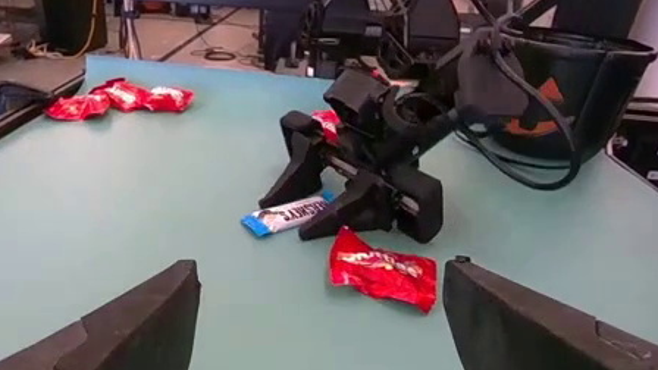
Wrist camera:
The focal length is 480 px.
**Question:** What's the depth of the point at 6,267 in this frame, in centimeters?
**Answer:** I'd estimate 31.0cm.

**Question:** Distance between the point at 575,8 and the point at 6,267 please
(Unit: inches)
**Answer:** It comes to 34.2in.

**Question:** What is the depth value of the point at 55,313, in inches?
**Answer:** About 11.0in from the camera.

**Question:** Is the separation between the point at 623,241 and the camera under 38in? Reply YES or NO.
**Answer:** YES

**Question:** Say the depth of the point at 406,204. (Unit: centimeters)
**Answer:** I'd estimate 39.8cm.

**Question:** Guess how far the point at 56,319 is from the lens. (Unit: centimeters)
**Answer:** Close to 27.6cm.

